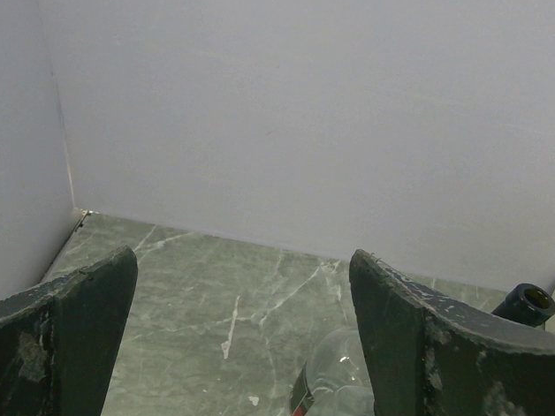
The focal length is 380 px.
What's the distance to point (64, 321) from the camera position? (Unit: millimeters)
Somewhere near 88mm.
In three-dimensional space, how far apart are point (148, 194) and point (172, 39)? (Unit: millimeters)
Best guess: 262mm.
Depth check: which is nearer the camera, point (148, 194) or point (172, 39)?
Should be point (172, 39).
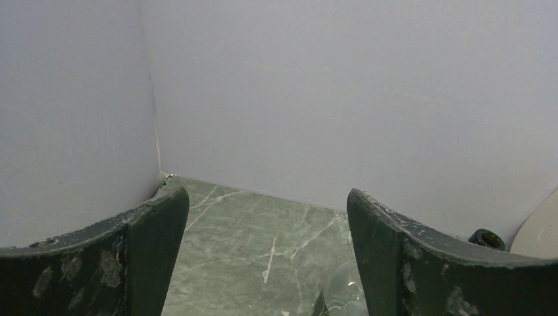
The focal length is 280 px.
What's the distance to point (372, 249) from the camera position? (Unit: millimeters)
Somewhere near 112mm.
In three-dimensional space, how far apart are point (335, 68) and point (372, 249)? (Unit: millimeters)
Best guess: 455mm.
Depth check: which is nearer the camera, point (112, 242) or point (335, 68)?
Should be point (112, 242).
